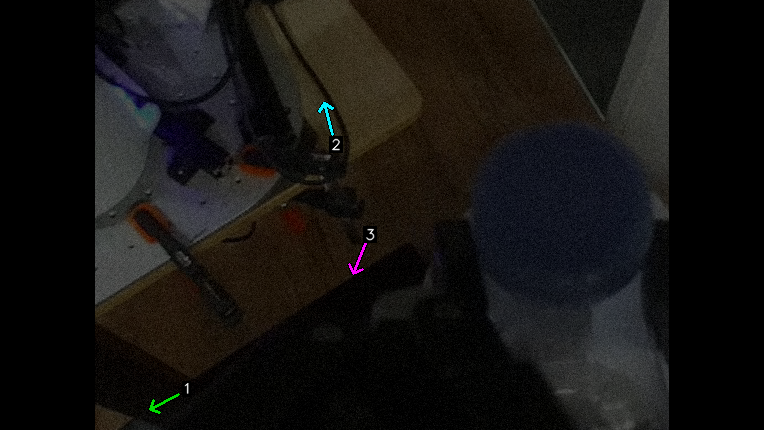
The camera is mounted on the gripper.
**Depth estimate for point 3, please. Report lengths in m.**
1.663

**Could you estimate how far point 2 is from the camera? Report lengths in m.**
0.869

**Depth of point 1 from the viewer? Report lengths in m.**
1.253

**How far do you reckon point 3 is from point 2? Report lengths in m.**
0.829

